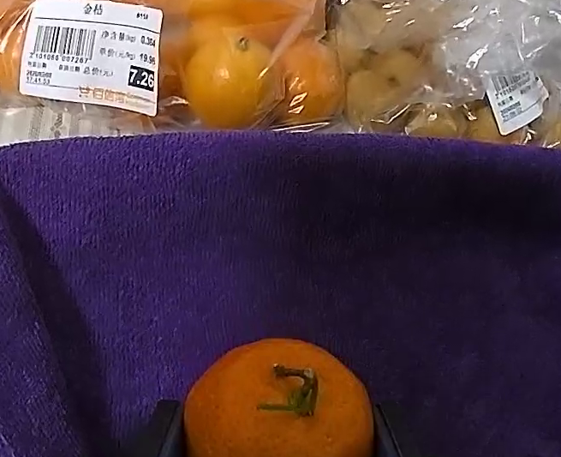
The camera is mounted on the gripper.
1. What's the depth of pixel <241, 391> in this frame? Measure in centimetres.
Approx. 9.5 cm.
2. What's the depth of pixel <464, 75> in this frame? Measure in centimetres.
Approx. 17.9 cm.
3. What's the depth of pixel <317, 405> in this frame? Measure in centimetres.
Approx. 9.4 cm.
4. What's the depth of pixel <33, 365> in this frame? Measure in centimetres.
Approx. 11.0 cm.
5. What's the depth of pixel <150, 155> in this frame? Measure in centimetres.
Approx. 13.3 cm.
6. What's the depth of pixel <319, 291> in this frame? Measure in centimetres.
Approx. 15.1 cm.
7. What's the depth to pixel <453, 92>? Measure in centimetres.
Approx. 18.0 cm.
